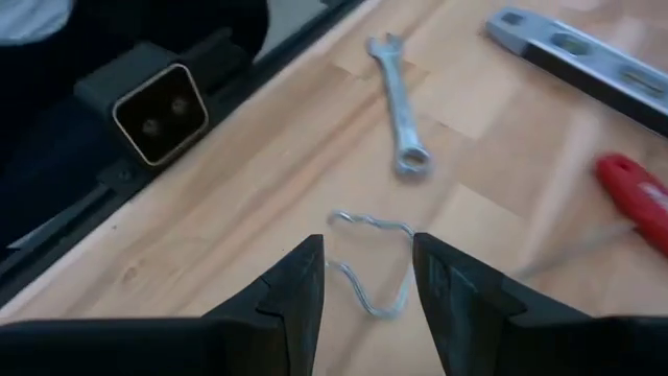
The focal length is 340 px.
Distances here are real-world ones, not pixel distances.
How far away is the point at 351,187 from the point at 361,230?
2.7 cm

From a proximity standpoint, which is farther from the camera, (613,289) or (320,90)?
(320,90)

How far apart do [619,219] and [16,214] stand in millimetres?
327

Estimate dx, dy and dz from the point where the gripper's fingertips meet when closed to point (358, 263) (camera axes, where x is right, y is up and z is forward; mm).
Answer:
(1, -18, 60)

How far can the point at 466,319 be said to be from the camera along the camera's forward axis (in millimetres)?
71

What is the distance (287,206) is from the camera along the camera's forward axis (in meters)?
0.183

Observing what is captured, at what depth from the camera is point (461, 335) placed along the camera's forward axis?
7.3 cm

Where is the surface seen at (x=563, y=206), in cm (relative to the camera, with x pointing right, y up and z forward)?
(13.1, -0.9, 19.3)

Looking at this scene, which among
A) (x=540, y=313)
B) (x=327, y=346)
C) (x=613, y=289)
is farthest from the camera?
(x=613, y=289)

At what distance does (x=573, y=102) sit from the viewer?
237 millimetres

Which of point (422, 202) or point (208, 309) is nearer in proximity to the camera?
point (208, 309)

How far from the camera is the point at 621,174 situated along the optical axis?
0.191 meters

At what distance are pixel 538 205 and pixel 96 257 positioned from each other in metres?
0.236

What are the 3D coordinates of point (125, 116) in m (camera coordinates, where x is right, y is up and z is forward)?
(-0.095, 0.033, 0.152)

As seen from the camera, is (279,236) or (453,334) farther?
(279,236)

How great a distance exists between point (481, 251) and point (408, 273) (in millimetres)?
42

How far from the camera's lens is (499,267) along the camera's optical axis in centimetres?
17.2

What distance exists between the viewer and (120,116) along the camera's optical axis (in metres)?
0.150

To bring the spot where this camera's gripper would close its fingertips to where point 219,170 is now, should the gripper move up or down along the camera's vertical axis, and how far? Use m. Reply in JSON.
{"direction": "up", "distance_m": 0.029}

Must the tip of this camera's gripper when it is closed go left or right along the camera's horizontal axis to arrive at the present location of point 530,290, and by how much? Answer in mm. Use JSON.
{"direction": "right", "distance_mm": 30}

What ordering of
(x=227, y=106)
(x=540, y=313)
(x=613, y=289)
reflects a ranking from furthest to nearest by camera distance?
1. (x=227, y=106)
2. (x=613, y=289)
3. (x=540, y=313)

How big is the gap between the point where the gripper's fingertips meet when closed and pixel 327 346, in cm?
6.6

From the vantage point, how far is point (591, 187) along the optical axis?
0.659 ft

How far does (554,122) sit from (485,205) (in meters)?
0.091

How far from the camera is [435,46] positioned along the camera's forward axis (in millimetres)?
260

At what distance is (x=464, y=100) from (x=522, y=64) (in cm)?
6.8

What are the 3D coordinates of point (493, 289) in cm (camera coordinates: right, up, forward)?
(3.2, -2.1, 6.9)
